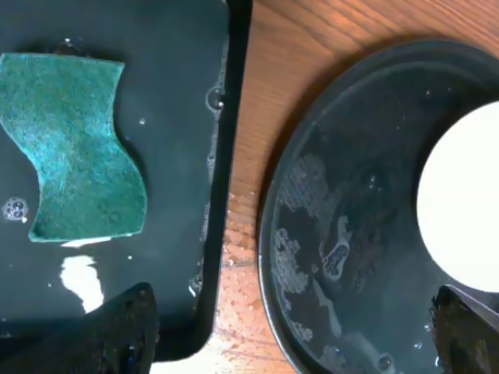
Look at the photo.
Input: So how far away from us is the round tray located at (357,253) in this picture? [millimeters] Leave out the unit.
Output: 328
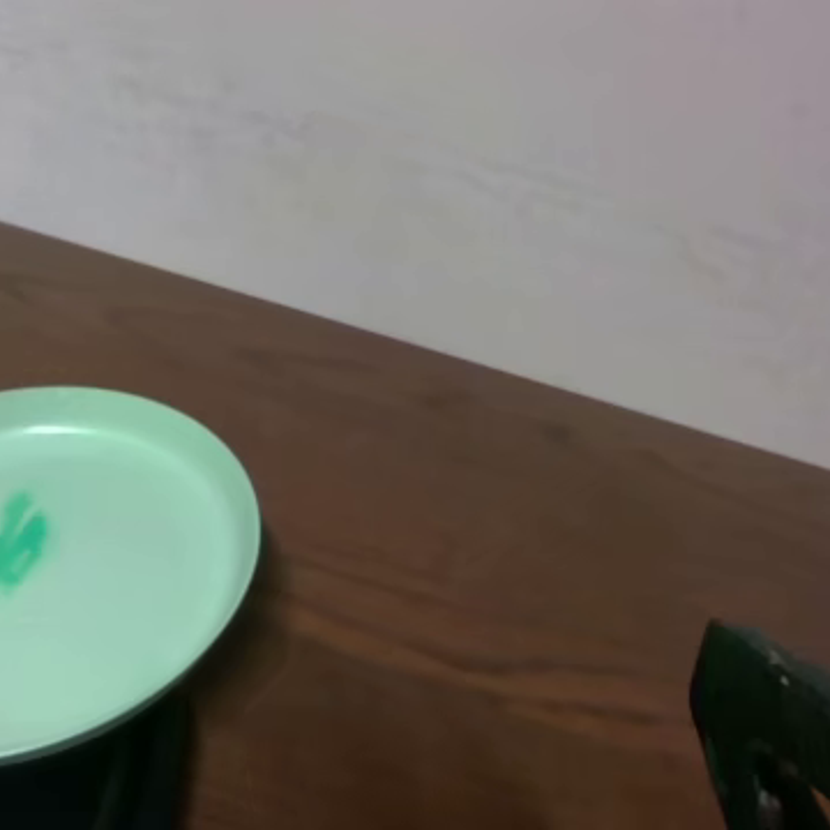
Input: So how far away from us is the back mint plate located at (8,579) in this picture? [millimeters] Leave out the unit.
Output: 286
